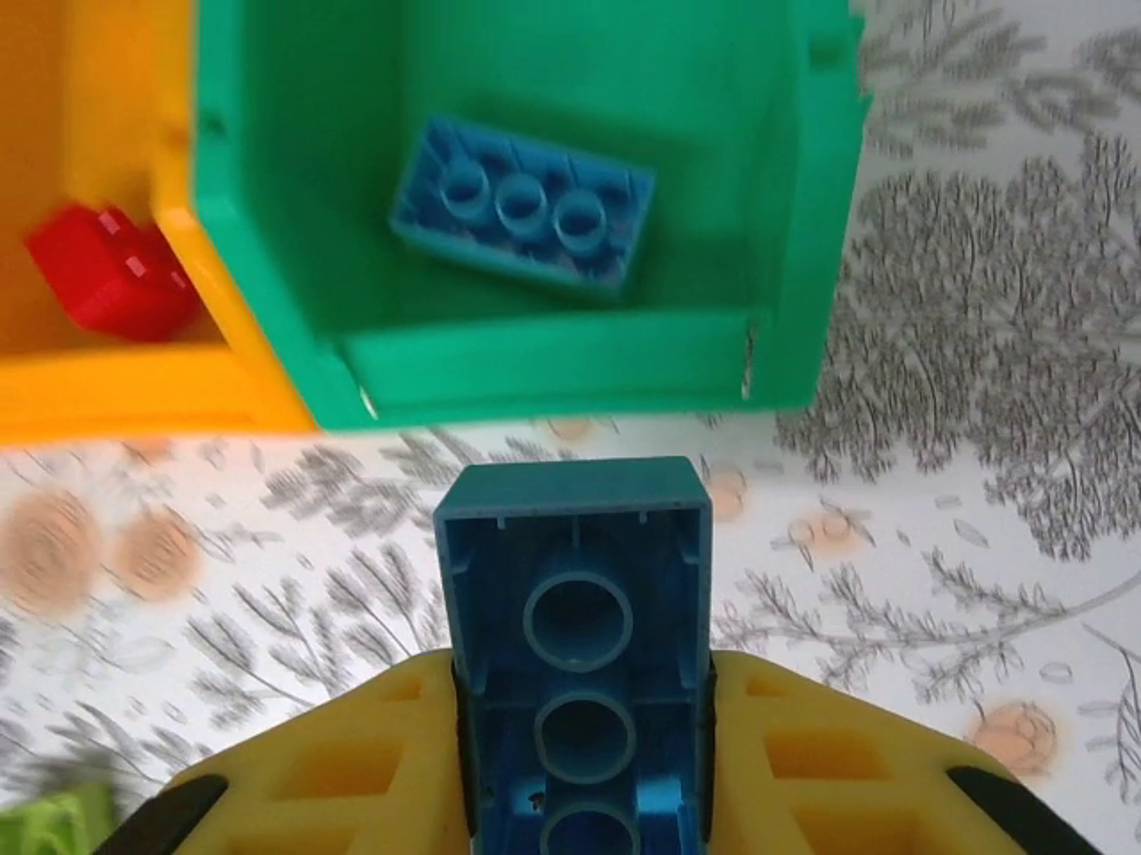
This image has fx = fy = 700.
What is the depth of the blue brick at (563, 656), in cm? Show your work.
Actual span: about 2.8 cm
Endpoints: (455, 656), (708, 656)
Apparent span = 708 - 455 = 253 px
Distance from the camera = focal length * actual span / apparent span = 700 * 2.8 / 253 = 7.7 cm
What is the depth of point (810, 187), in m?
0.121
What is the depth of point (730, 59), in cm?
19.6
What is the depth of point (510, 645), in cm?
8.2
